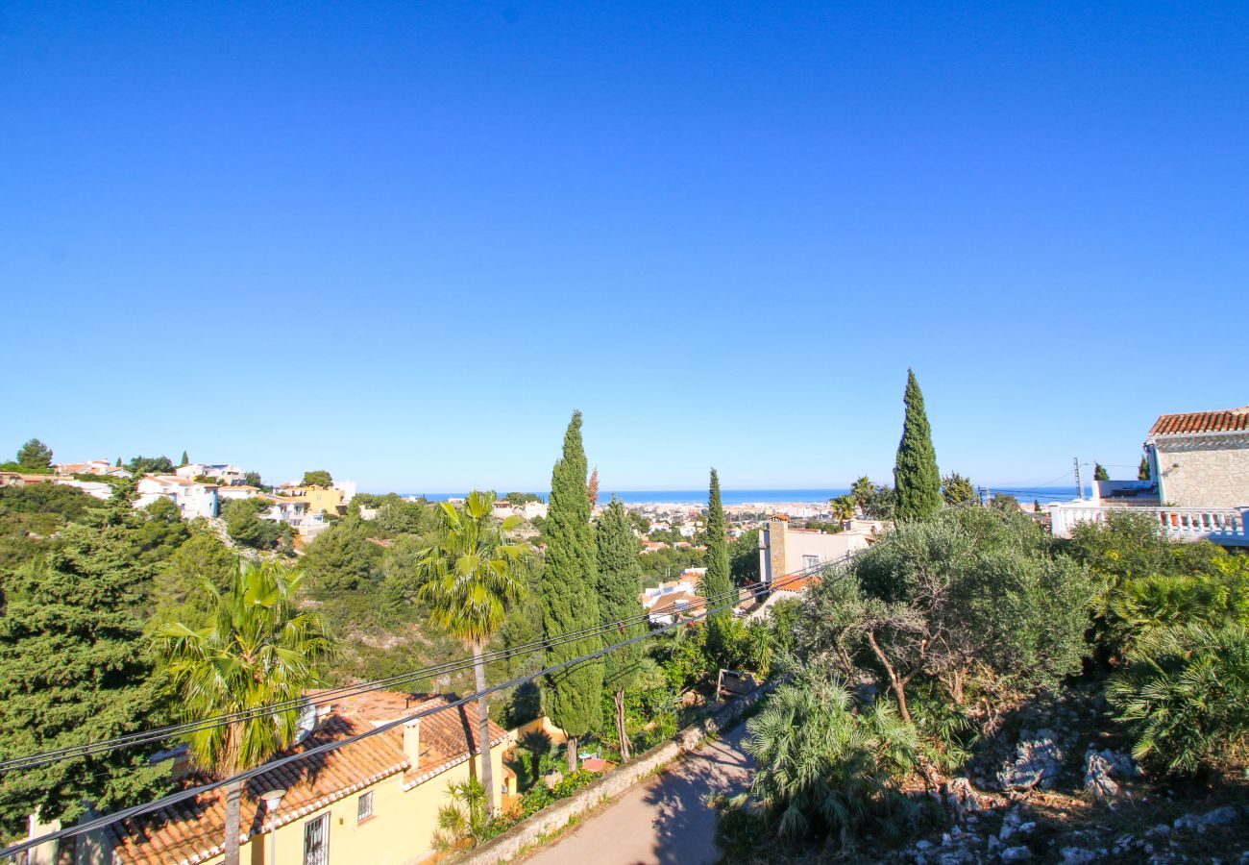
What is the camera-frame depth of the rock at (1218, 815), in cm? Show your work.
Edge pixels: (1199, 818), (1238, 814)
True size across the line of sight ≈ 35.4 cm
Size in pixels = √((1238 - 1199)² + (818 - 814)²) = 39 px
Focal length ≈ 580 px
Distance from the camera = focal length × true size / size in pixels = 580 × 35.4 / 39 = 526.5 cm
